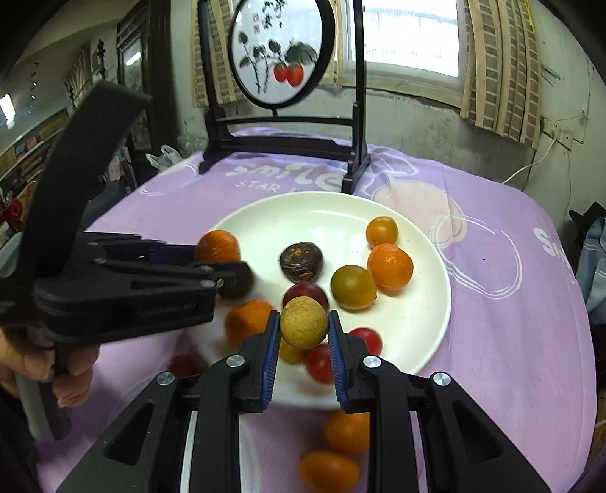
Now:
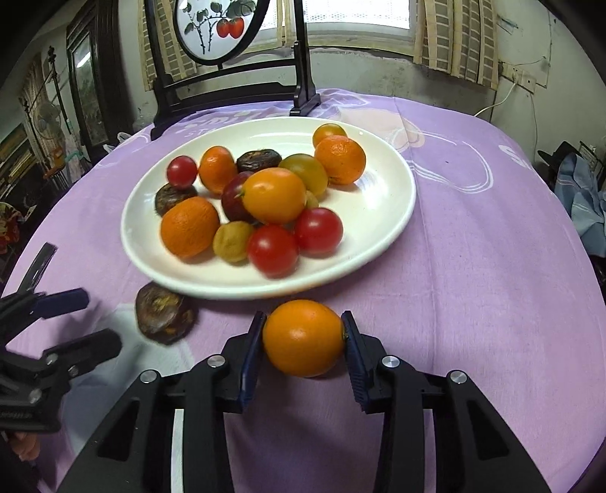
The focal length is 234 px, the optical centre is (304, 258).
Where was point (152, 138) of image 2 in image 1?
[200, 172]
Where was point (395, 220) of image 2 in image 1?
[426, 345]
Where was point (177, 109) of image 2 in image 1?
[228, 146]
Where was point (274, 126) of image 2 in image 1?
[329, 202]
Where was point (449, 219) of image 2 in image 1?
[472, 331]
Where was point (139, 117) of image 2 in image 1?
[185, 132]
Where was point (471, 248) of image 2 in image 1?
[483, 361]
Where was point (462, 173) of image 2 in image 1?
[495, 274]
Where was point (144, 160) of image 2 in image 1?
[193, 203]
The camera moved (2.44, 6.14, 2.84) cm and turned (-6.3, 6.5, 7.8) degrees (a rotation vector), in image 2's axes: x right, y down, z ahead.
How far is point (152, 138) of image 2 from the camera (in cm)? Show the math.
Match in image 1: (200, 172)
Lens distortion: too large to triangulate
Depth ≈ 40.1 cm
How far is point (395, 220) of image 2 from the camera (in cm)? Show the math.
Match in image 1: (426, 345)
Lens distortion: too large to triangulate
Depth ≈ 13.9 cm
